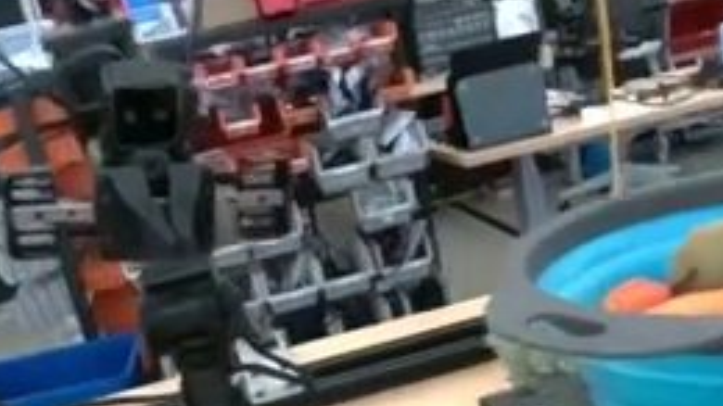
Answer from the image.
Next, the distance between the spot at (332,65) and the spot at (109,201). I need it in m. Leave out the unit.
1.928
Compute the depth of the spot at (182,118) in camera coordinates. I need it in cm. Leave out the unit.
57.1
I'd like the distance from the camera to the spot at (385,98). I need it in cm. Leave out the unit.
248.4
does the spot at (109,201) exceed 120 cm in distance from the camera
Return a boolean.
false
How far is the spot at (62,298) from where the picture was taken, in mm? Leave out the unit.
2897
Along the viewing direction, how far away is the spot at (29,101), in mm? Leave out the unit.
2661
